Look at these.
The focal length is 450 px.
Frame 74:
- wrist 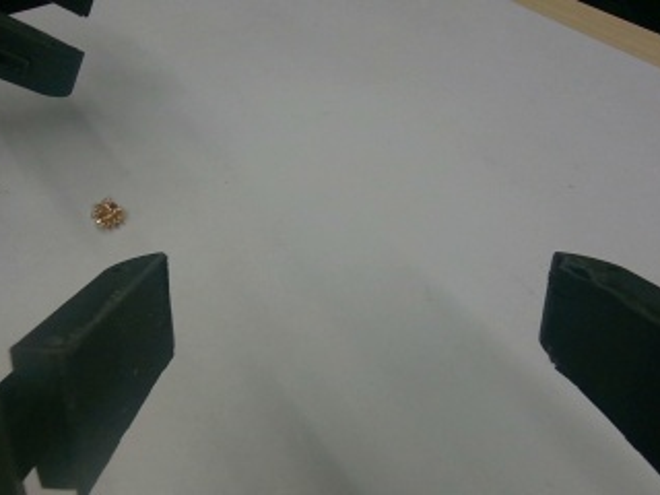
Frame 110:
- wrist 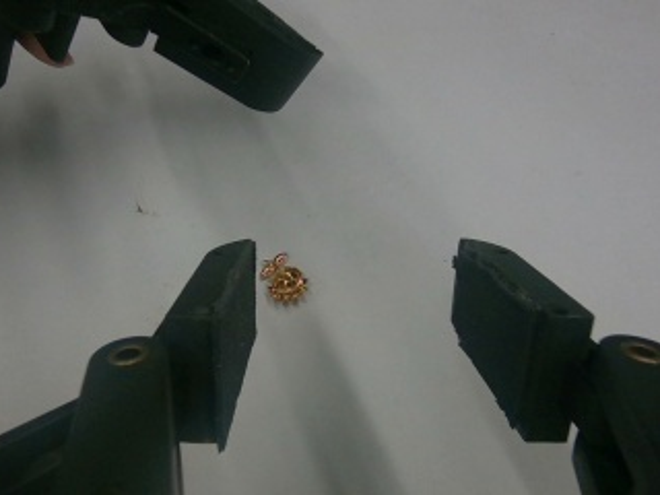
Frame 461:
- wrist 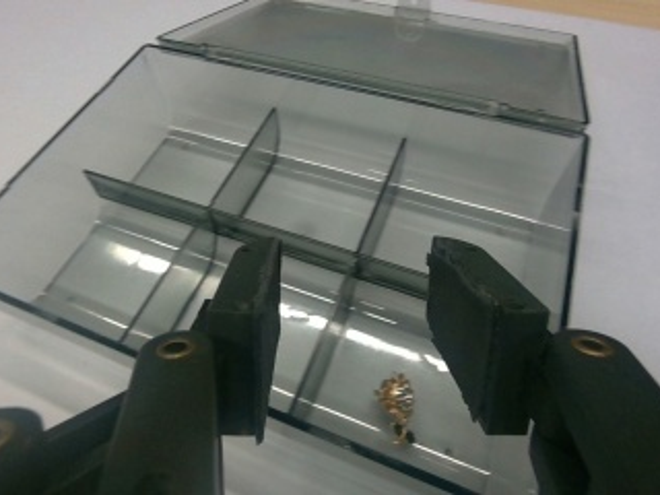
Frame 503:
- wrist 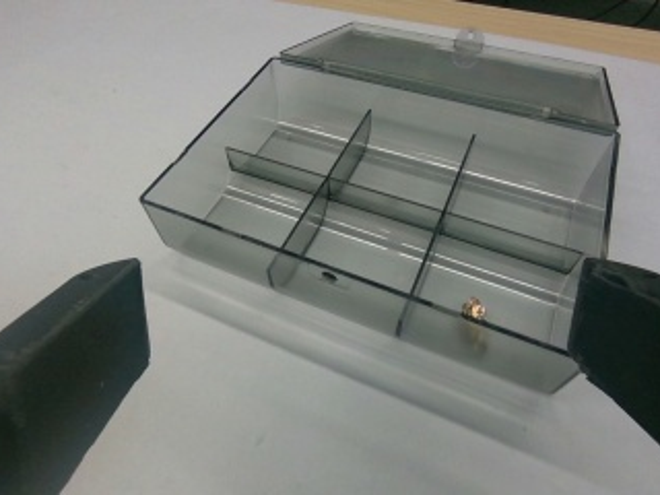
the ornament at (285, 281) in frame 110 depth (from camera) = 165 mm
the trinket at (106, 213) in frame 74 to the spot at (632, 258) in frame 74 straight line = 267 mm
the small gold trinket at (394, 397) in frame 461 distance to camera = 146 mm
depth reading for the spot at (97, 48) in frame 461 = 277 mm
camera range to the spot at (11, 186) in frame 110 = 187 mm
